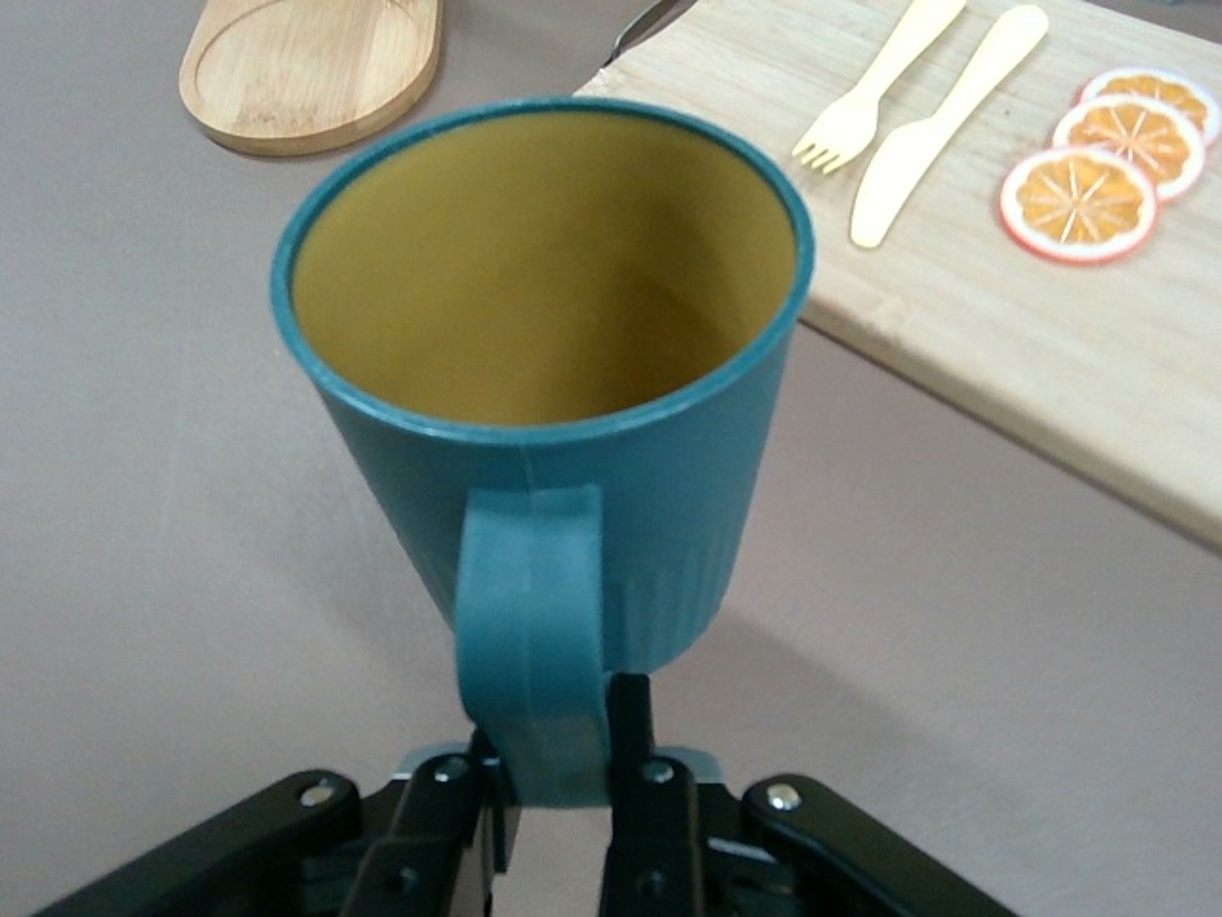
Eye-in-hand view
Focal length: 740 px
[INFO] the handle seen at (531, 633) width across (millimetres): 18
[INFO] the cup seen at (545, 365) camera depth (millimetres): 177
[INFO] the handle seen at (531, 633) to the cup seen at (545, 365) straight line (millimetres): 100
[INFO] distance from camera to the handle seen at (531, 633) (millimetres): 88
